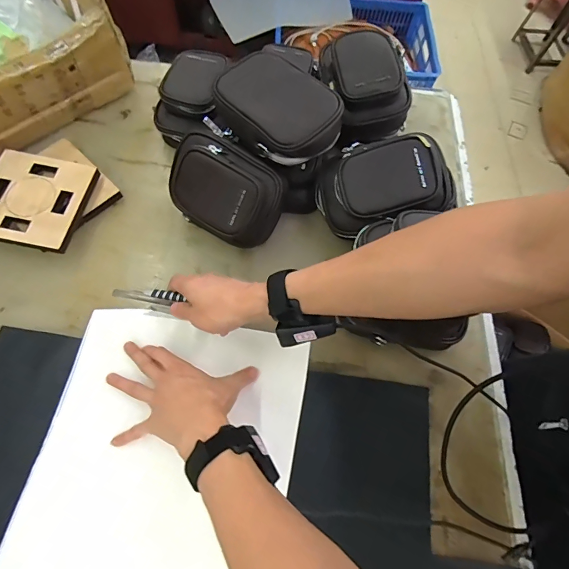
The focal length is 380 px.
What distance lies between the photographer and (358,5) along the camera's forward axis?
66.10 inches

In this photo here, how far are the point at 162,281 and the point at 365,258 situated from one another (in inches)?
13.80

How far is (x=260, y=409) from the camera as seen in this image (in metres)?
0.52

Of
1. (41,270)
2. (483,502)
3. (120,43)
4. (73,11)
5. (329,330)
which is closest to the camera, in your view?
(329,330)

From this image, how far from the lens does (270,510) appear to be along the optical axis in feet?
1.01

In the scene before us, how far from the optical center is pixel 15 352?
536mm

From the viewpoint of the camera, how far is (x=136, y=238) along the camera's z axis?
0.61 metres

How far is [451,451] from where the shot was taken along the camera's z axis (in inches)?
20.28

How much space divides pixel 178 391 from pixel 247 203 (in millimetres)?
260

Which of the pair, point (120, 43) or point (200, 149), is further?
point (120, 43)

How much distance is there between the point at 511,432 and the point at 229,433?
15.91 inches

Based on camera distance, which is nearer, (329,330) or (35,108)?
(329,330)

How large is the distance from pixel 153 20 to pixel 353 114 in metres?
1.77

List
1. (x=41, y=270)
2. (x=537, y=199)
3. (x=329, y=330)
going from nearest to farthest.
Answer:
(x=537, y=199) → (x=329, y=330) → (x=41, y=270)

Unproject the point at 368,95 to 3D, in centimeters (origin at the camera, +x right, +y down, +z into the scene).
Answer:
(12.9, -29.0, 58.0)

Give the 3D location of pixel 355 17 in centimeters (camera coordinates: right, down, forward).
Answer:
(32.0, -120.7, 171.2)

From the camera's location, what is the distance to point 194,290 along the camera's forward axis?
458 mm

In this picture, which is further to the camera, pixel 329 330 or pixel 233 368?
pixel 233 368

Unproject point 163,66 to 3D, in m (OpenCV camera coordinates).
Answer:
(-0.243, -0.436, 0.759)

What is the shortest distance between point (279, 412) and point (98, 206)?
1.411 feet

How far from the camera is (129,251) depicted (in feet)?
1.97

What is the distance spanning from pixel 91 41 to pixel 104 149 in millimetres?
163

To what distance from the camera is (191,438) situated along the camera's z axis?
14.99 inches
